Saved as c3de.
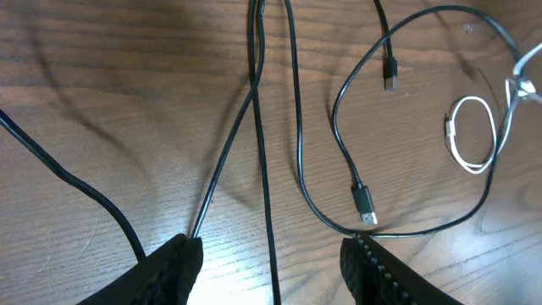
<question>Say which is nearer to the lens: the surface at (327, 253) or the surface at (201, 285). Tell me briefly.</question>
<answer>It's the surface at (201, 285).</answer>
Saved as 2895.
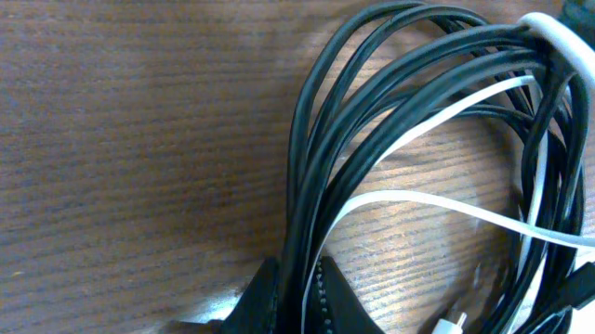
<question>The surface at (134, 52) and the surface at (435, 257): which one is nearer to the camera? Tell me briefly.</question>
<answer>the surface at (134, 52)</answer>
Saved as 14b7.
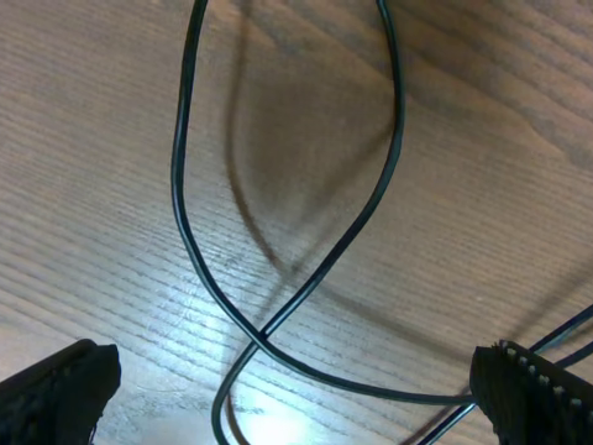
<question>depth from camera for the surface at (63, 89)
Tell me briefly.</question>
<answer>19.7 cm from the camera.</answer>
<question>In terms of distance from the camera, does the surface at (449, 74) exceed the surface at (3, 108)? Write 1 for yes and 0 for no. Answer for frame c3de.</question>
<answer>1</answer>
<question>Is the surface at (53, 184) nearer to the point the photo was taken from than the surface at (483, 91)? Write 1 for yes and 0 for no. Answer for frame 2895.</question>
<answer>1</answer>
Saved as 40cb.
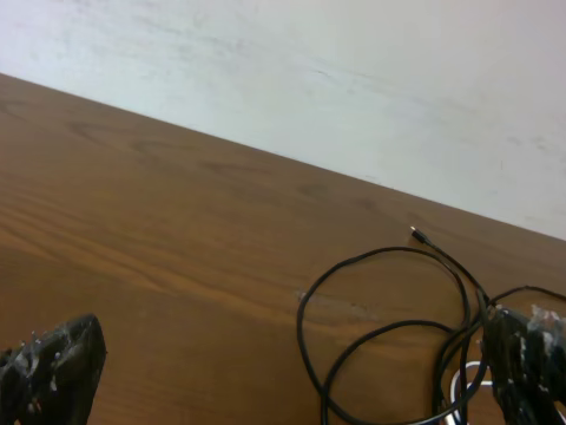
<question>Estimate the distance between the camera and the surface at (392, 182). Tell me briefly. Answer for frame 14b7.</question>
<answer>Approximately 20.5 cm.</answer>
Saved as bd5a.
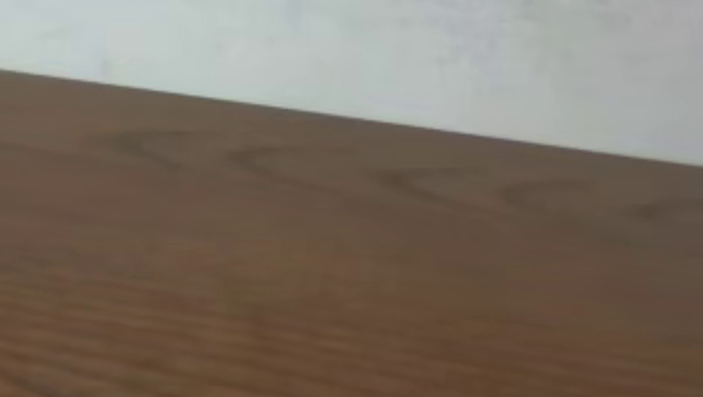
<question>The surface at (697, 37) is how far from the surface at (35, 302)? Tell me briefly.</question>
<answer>Estimated: 56.5 cm.</answer>
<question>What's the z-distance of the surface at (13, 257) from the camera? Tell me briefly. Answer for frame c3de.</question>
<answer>The surface at (13, 257) sits about 18.0 cm away.</answer>
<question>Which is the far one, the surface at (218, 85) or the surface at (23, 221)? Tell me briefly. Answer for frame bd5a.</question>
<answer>the surface at (218, 85)</answer>
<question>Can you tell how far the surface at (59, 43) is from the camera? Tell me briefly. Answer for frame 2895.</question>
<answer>Around 8.1 cm.</answer>
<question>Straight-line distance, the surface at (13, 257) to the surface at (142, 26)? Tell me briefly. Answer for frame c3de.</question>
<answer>My estimate is 18.4 cm.</answer>
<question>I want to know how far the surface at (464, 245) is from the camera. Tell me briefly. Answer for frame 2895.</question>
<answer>That's 13.3 cm.</answer>
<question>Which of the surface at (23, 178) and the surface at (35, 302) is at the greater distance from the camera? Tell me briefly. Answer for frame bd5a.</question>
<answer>It's the surface at (23, 178).</answer>
